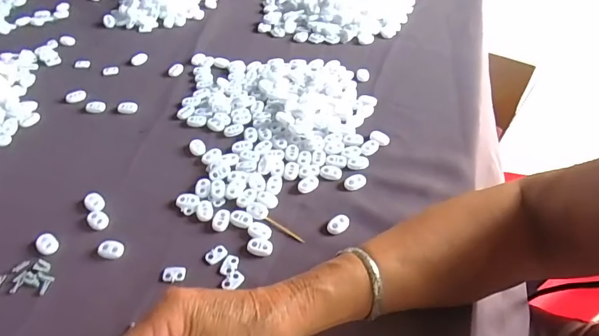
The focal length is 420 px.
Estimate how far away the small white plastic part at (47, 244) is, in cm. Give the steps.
Edges: (34, 244), (59, 244)
Actual span ≈ 2.2 cm
Apparent span = 59 - 34 = 25 px
Distance = focal length · actual span / apparent span = 420 · 2.2 / 25 = 37.0 cm
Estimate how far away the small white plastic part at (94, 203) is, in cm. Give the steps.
Edges: (83, 202), (105, 202)
Actual span ≈ 2.2 cm
Apparent span = 105 - 83 = 22 px
Distance = focal length · actual span / apparent span = 420 · 2.2 / 22 = 42.0 cm
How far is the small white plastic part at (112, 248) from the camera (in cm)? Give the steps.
Edges: (97, 249), (124, 249)
Actual span ≈ 2.5 cm
Apparent span = 124 - 97 = 27 px
Distance = focal length · actual span / apparent span = 420 · 2.5 / 27 = 38.9 cm
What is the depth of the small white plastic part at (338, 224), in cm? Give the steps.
Edges: (326, 224), (349, 224)
Actual span ≈ 2.1 cm
Apparent span = 349 - 326 = 23 px
Distance = focal length · actual span / apparent span = 420 · 2.1 / 23 = 38.3 cm
